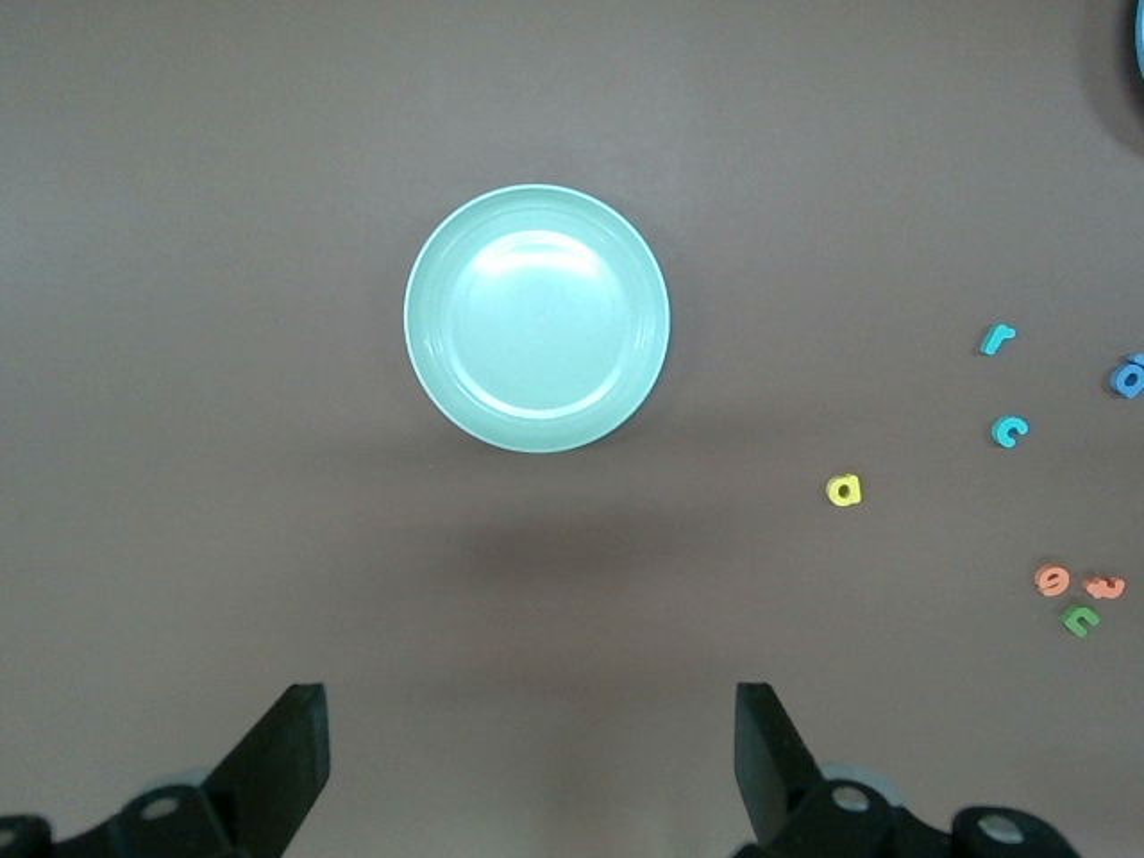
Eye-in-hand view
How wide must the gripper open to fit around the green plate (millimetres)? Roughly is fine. 196 millimeters
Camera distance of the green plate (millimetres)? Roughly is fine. 530 millimeters
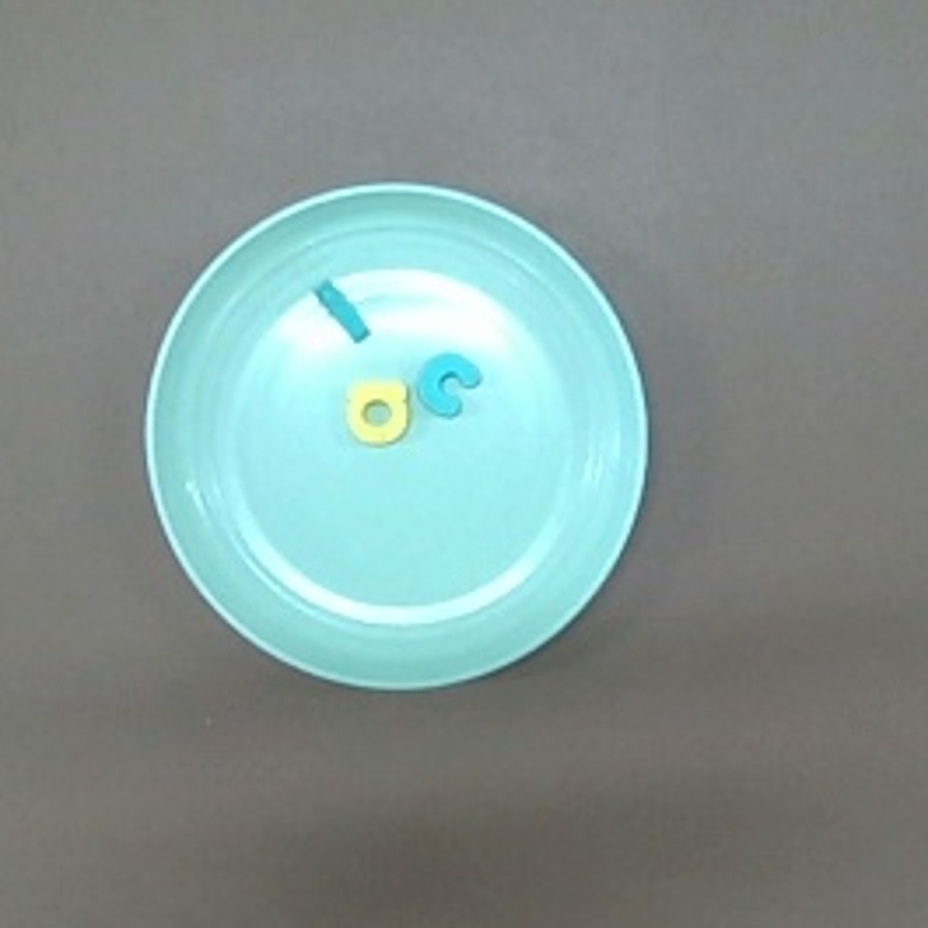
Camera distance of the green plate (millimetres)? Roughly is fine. 546 millimeters
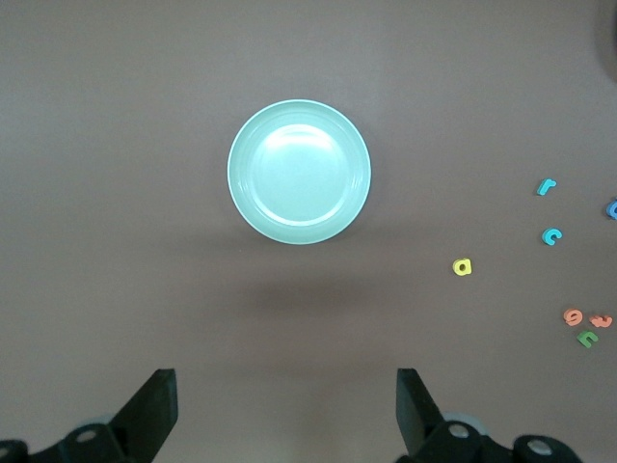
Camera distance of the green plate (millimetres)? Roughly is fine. 528 millimeters
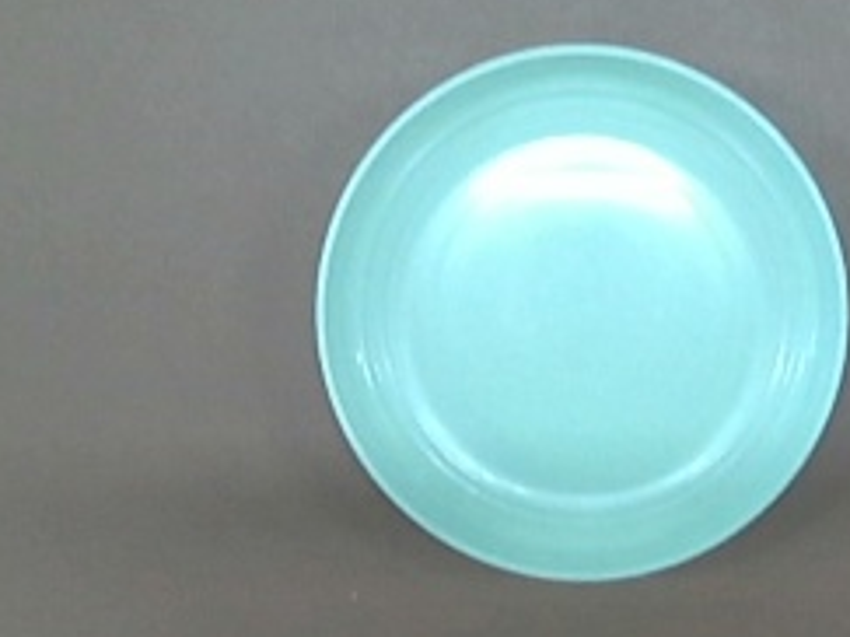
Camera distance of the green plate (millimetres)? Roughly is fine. 515 millimeters
